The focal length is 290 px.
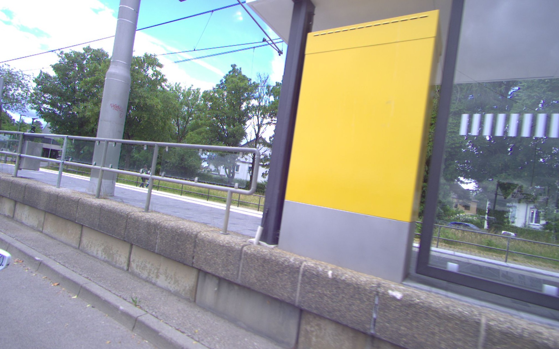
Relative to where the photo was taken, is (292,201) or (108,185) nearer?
(292,201)

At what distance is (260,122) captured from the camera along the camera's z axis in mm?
33967

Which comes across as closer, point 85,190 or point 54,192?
point 54,192

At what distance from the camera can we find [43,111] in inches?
1282

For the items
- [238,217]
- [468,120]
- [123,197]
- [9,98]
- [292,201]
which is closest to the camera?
[468,120]

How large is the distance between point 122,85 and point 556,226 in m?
43.3

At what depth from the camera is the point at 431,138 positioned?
2254 millimetres

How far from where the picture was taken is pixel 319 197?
8.25 ft

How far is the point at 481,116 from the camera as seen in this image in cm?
203

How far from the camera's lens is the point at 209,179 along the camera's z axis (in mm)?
47965

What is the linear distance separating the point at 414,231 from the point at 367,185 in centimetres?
48

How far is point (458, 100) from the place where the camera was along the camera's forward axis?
2.05 metres

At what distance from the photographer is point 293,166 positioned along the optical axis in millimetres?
2687

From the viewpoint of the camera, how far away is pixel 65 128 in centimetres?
3194

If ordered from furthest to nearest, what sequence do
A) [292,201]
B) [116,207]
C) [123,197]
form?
[123,197]
[116,207]
[292,201]

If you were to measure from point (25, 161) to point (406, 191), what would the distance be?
7062 mm

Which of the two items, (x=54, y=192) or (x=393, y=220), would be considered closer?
(x=393, y=220)

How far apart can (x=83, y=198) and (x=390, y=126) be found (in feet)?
14.4

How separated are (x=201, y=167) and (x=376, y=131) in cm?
4781

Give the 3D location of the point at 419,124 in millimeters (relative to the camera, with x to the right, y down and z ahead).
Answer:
(1036, -416, 2144)

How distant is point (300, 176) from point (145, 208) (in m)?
2.24

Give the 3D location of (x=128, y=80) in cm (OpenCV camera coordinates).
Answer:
(-253, -163, 478)

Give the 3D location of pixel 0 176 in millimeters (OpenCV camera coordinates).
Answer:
(-5677, -115, 5826)
